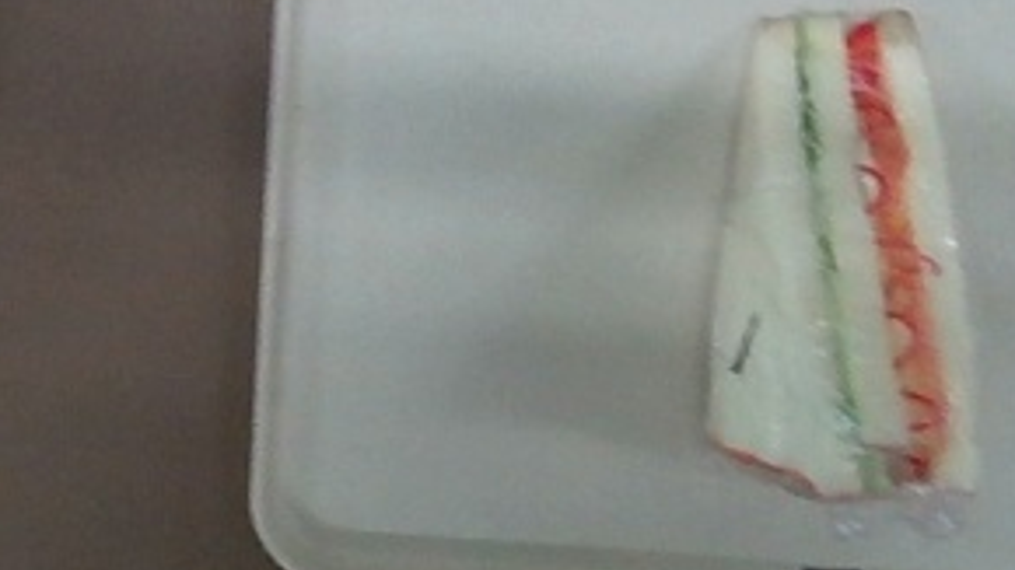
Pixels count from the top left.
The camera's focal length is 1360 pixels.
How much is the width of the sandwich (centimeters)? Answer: The sandwich: about 7.6 cm.
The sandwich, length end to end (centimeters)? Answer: 14.1 cm or so.
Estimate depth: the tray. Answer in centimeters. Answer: It's about 42.8 cm away.
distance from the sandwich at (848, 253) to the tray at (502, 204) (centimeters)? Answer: roughly 11.0 cm
